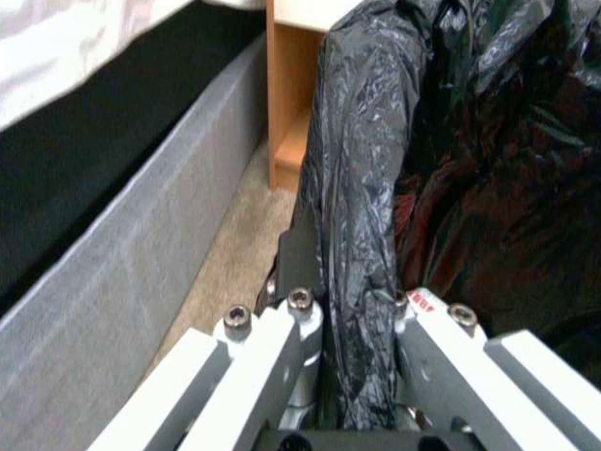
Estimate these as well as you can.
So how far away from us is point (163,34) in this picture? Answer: That's 41.4 cm.
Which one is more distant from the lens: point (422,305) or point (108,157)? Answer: Point (108,157) is the more distant one.
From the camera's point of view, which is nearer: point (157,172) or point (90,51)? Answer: Point (90,51).
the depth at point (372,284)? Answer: 9.1 cm or so.
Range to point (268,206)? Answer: Around 67.4 cm.
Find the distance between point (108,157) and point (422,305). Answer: My estimate is 39.3 cm.
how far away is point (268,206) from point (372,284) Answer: That's roughly 59.1 cm.
